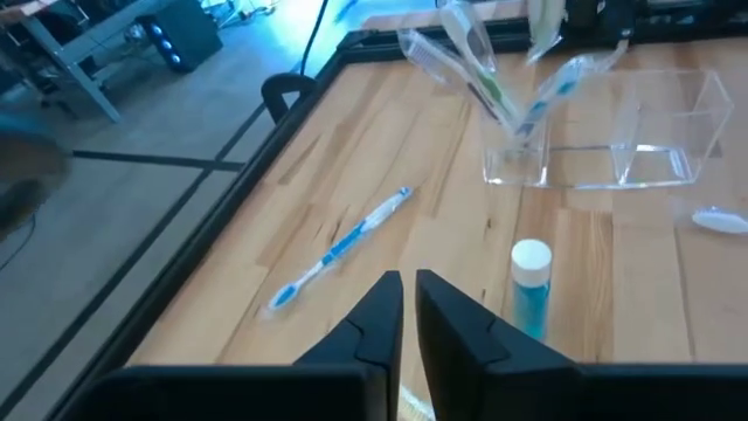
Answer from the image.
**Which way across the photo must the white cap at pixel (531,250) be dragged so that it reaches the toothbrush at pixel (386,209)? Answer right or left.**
left

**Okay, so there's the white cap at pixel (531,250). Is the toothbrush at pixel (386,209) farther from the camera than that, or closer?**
farther

